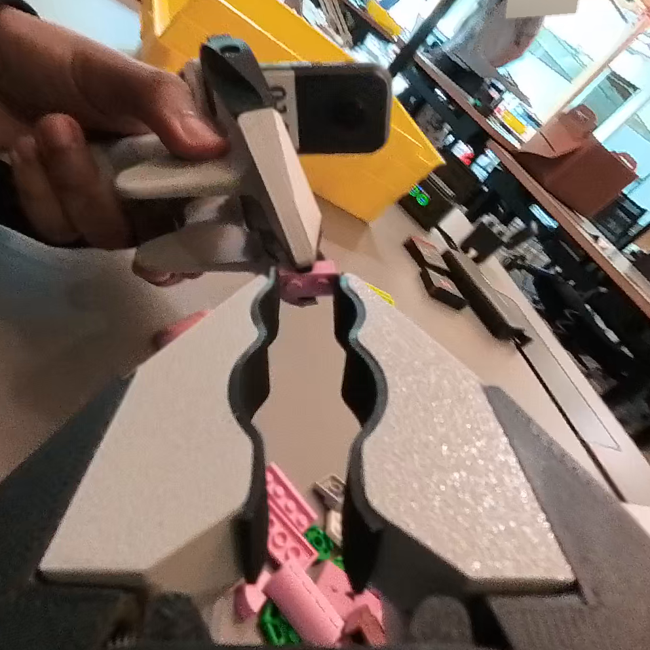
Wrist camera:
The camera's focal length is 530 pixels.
Input: does the yellow bin at pixel [365, 179] sit closer to the lens than the surface at [597, 400] does
(A) No
(B) Yes
Output: B
Input: What is the depth value of the surface at [59, 267]?
(A) 26.8 in
(B) 10.0 in
(C) 43.9 in
(D) 16.3 in
Output: B
Input: Tell me the distance from the viewpoint to the surface at [452, 54].
(A) 384.7 in
(B) 209.4 in
(C) 114.0 in
(D) 706.6 in
Output: C
